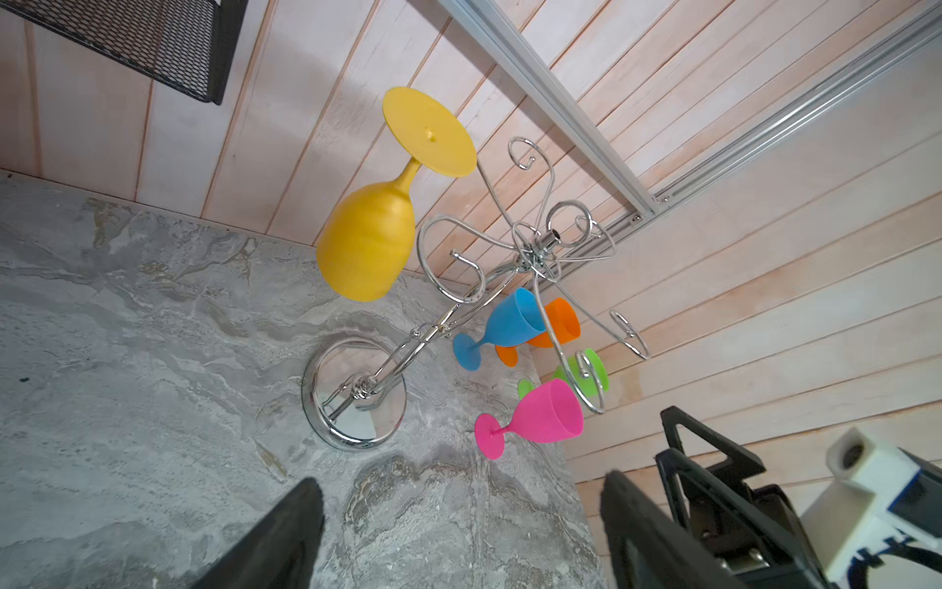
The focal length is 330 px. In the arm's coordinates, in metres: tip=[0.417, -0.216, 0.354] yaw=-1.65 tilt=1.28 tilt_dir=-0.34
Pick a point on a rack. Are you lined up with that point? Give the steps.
Rack: pixel (541, 250)
Spot straight below the gripper: (204, 579)
Offset right in the image: about 0.095 m
Offset up in the image: about 0.180 m
Image right, in the arm's axes = (cos(yaw), sin(yaw)) = (cos(-1.65), sin(-1.65)) = (-0.079, -0.997)
Image up, in the arm's axes = (-sin(yaw), cos(yaw)) = (0.997, -0.079)
Move = offset right * image right + offset up * image up = 0.095 * (-0.079, -0.997) + 0.180 * (0.997, -0.079) = (0.172, -0.109) m
Target = tip + move = (0.417, -0.216) + (0.172, -0.109) = (0.589, -0.325) m
Distance to move = sqrt(0.172^2 + (-0.109)^2) = 0.204 m
Lined up (within 0.02 m)? 0.204 >= 0.02, so no
